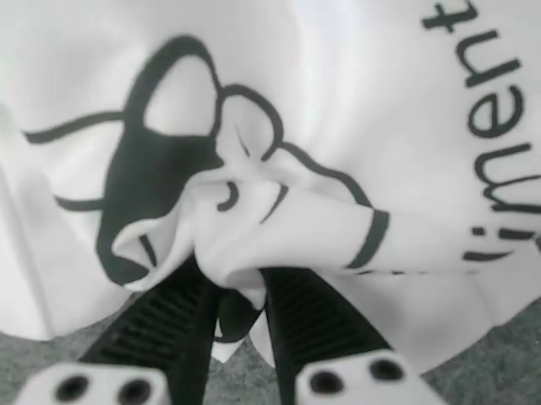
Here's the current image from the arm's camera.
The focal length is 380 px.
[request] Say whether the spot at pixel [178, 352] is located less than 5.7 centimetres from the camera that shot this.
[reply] No
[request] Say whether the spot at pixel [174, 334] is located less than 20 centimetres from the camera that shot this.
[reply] Yes
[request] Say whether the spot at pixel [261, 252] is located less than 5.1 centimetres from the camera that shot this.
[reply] No
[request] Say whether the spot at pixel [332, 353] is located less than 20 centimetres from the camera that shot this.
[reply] Yes
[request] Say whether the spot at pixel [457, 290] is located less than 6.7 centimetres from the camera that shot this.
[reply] No
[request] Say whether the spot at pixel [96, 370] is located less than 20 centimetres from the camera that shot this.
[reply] Yes
